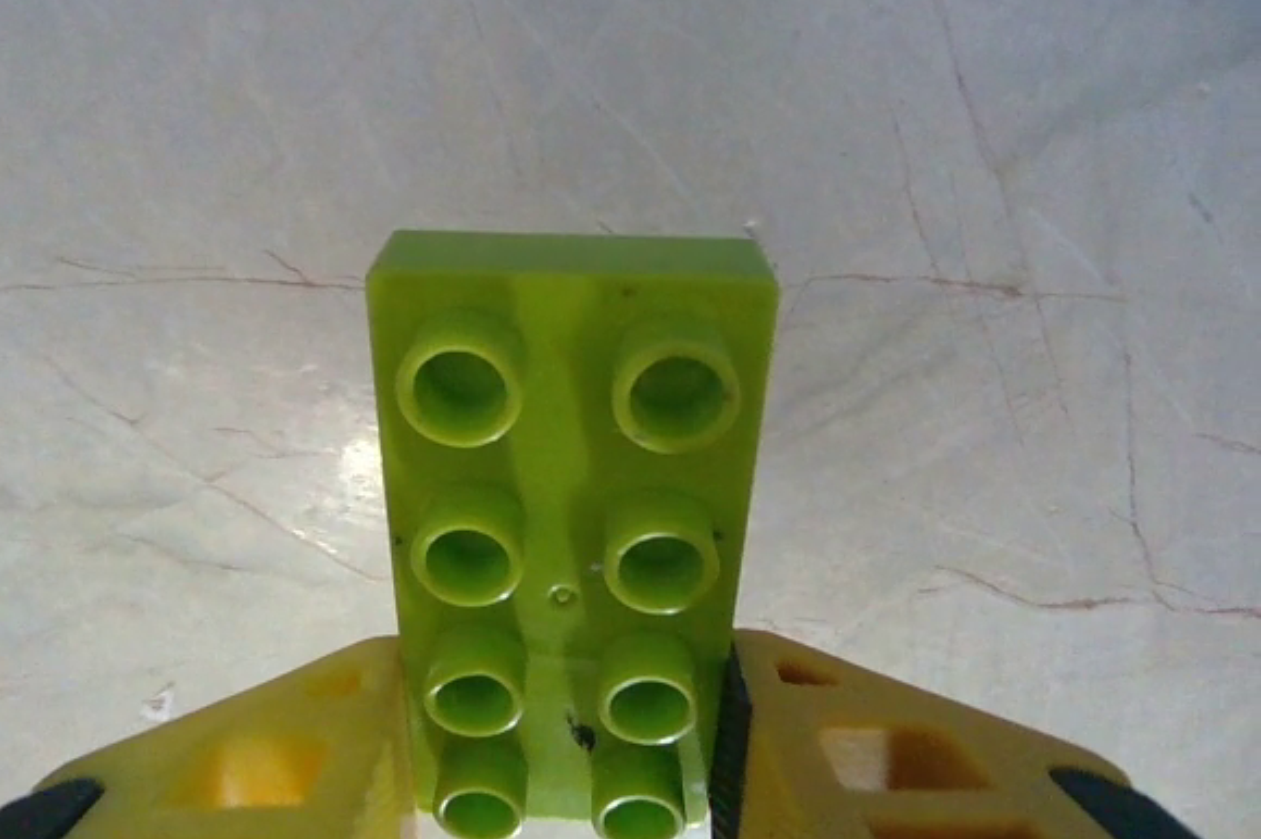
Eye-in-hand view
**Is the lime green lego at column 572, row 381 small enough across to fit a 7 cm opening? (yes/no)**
yes

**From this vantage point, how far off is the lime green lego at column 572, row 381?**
7.2 cm

